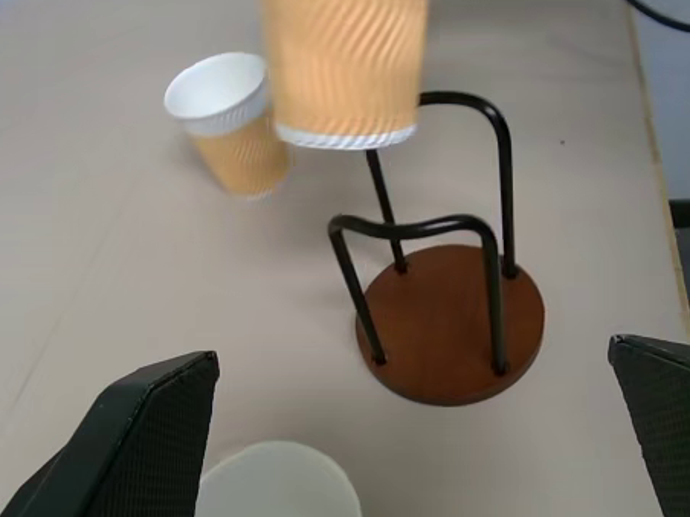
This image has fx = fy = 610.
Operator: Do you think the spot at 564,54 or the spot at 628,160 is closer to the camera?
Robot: The spot at 628,160 is in front.
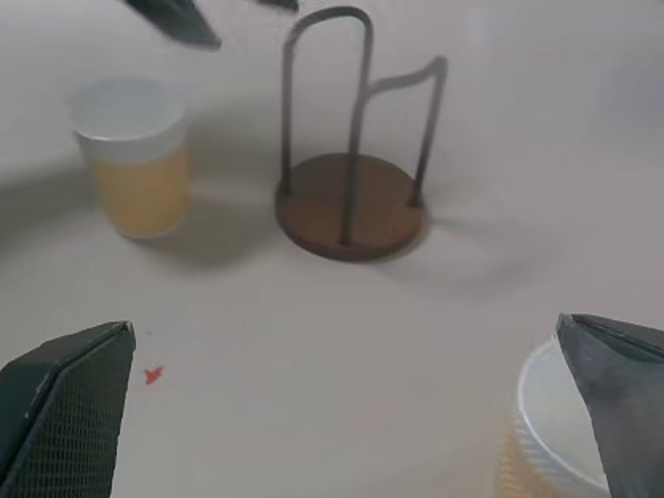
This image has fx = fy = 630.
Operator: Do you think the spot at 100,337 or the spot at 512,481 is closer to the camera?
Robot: The spot at 100,337 is in front.
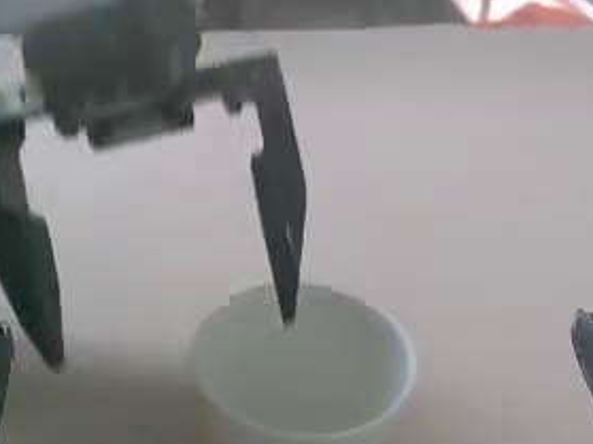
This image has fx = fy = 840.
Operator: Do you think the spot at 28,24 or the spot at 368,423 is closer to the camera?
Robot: The spot at 28,24 is in front.
